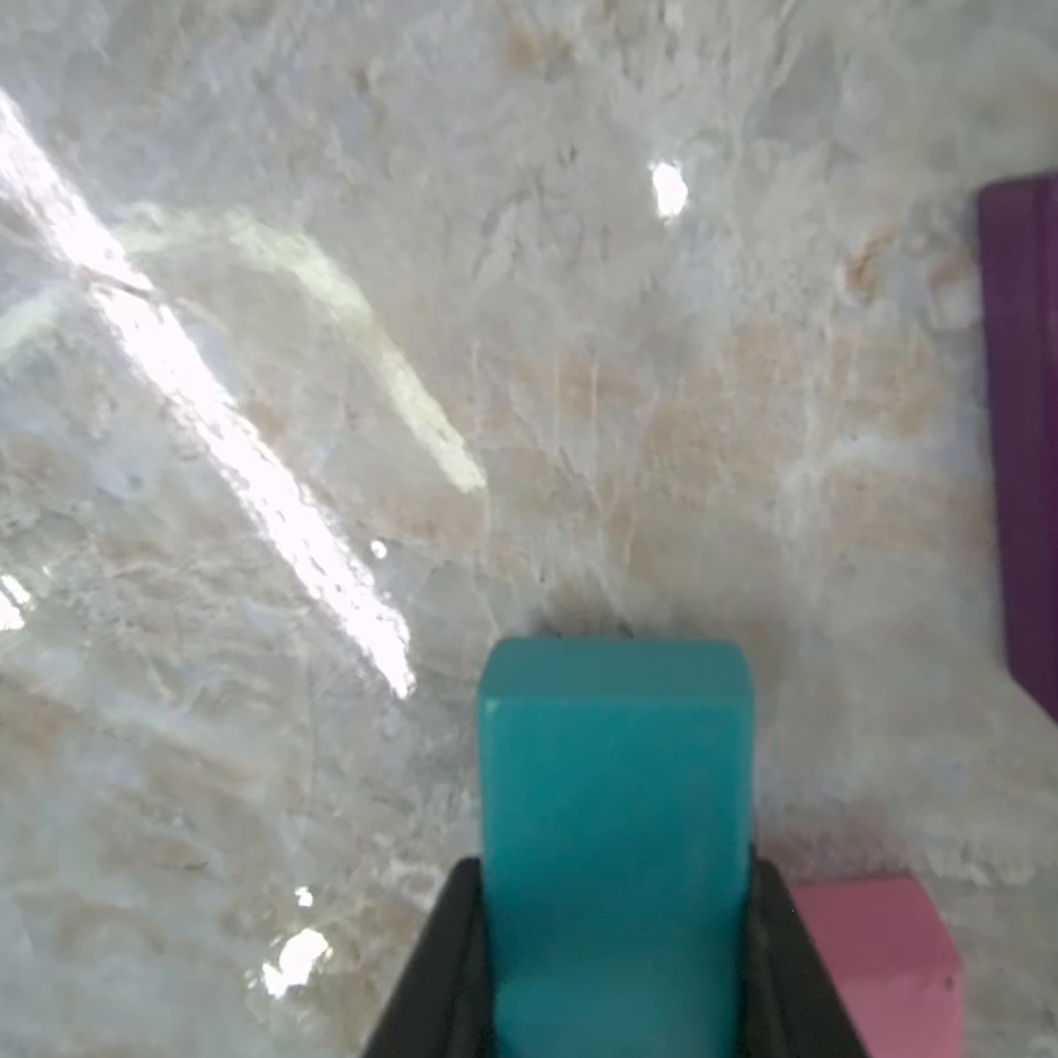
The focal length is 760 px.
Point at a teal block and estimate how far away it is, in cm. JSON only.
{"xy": [615, 728], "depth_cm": 8.0}
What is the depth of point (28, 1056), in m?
0.115
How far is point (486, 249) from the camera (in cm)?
8.8
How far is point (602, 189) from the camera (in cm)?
8.7
